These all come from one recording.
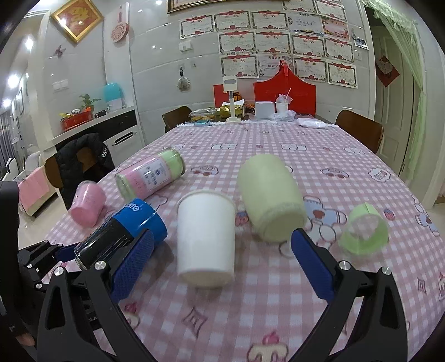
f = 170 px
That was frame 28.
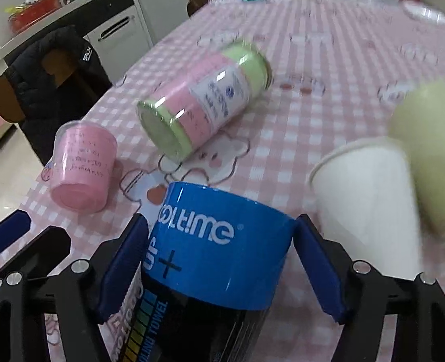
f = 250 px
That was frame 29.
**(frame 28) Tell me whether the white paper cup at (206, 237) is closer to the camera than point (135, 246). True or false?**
False

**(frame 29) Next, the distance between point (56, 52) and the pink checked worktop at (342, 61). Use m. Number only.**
0.927

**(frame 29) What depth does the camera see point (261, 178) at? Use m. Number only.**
0.207

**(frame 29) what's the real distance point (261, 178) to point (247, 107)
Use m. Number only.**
0.100

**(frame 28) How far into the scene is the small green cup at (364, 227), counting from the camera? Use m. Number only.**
0.145

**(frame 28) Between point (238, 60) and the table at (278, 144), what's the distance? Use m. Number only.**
0.948

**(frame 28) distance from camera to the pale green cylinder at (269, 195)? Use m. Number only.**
0.178

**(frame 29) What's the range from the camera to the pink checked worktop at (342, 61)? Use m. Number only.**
0.299

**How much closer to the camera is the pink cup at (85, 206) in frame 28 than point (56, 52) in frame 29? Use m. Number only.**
0.456

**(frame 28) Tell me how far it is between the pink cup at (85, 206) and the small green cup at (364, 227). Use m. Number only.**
0.403

